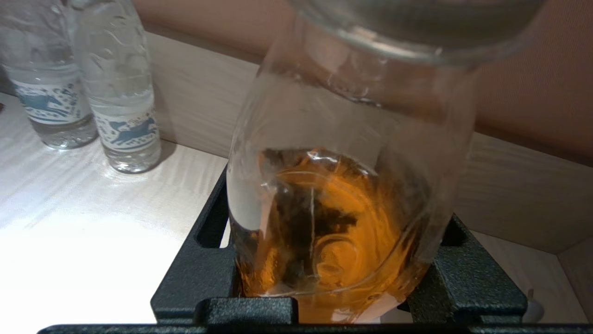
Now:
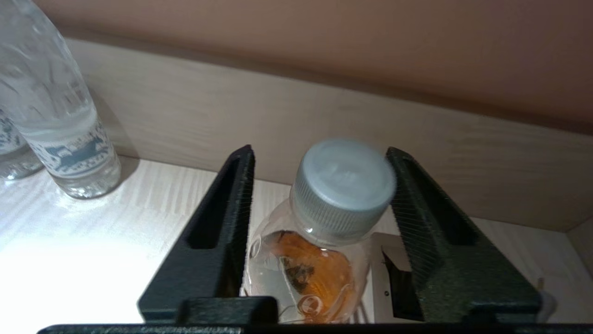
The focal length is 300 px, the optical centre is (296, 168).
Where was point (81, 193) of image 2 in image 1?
[125, 167]
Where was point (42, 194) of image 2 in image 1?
[90, 164]
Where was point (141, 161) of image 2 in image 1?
[178, 146]
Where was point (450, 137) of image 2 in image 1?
[461, 153]
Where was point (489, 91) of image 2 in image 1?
[499, 116]
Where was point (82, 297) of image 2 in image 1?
[125, 256]
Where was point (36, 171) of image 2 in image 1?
[85, 144]
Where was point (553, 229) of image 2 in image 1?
[545, 250]
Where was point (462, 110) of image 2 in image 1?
[474, 130]
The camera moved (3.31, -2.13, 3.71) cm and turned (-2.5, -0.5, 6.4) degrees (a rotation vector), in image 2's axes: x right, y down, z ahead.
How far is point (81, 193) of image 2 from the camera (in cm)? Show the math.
Match in image 1: (125, 167)
Lens distortion: small
With the camera's turn undone = (125, 167) rotated by (2.5, 0.5, -6.4) degrees = (129, 173)
Parallax in x = 129 - 81 = 48 px
Pixels from centre = 129 - 296 = -167 px
Depth = (focal length × move right - pixels from centre × move ahead) / parallax = (300 × 3.31 - (-167) × 3.71) / 48 = (993 - (-619.57)) / 48 = 1612.57 / 48 = 33.6 cm
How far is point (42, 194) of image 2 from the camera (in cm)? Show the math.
Match in image 1: (90, 164)
Lens distortion: small
With the camera's turn undone = (90, 164) rotated by (2.5, 0.5, -6.4) degrees = (94, 174)
Parallax in x = 94 - 42 = 52 px
Pixels from centre = 94 - 296 = -202 px
Depth = (focal length × move right - pixels from centre × move ahead) / parallax = (300 × 3.31 - (-202) × 3.71) / 52 = (993 - (-749.42)) / 52 = 1742.42 / 52 = 33.5 cm
